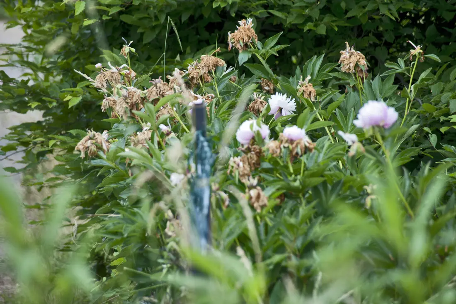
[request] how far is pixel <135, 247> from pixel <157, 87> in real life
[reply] 49.1 cm
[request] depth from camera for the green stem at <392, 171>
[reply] 146.1 cm
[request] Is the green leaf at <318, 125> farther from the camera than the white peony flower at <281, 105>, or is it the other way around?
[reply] The white peony flower
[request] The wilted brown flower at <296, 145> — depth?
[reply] 152.2 cm
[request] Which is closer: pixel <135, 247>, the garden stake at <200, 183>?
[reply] The garden stake at <200, 183>
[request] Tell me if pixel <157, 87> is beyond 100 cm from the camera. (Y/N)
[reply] Y
